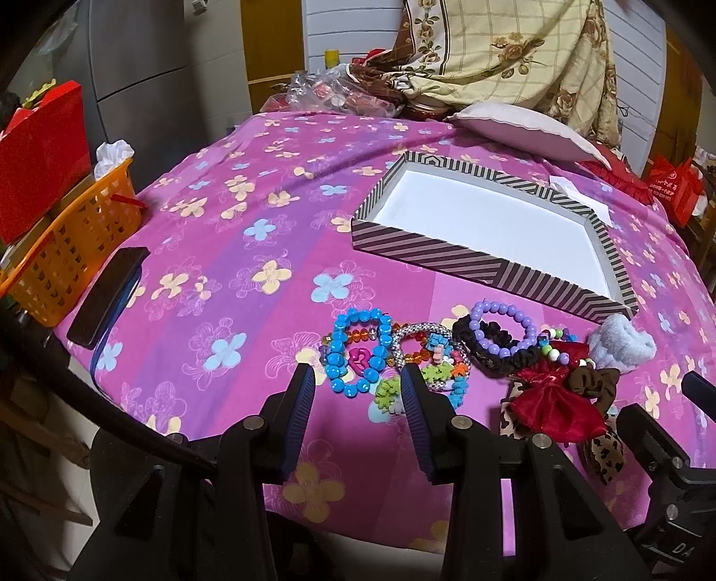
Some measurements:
From the viewpoint of this photo, the point at column 584, row 386 is 0.14 meters away.
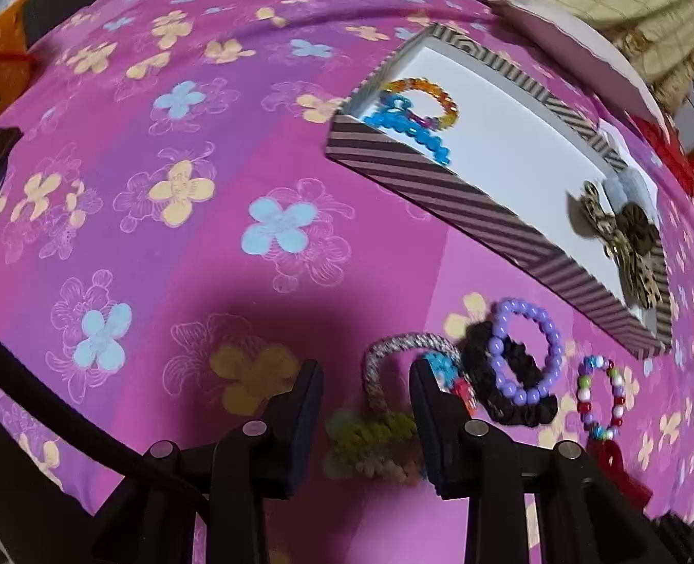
From the viewpoint of this photo, the point at column 192, row 428 is 0.12 meters away.
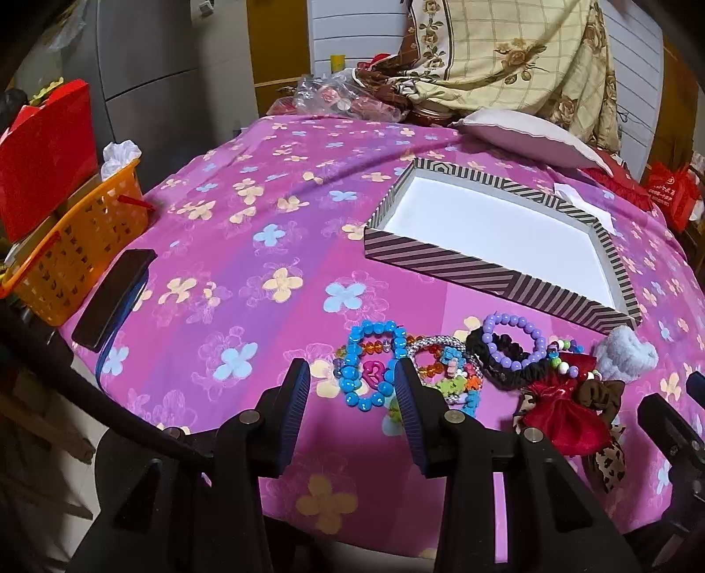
From the viewpoint of this photo, the point at column 541, row 377 is 0.16 meters away.
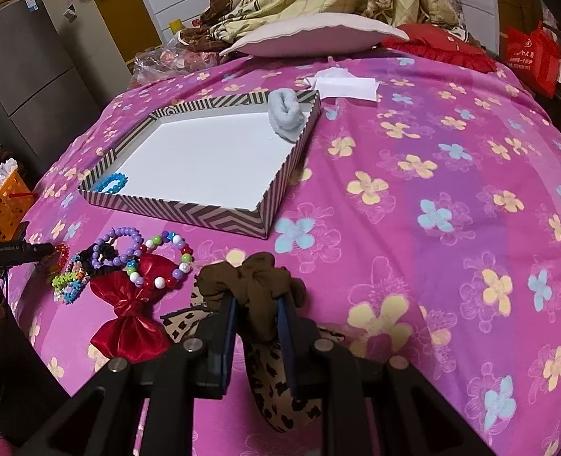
From the viewpoint of this photo, the point at column 327, row 154 is 0.26 meters away.
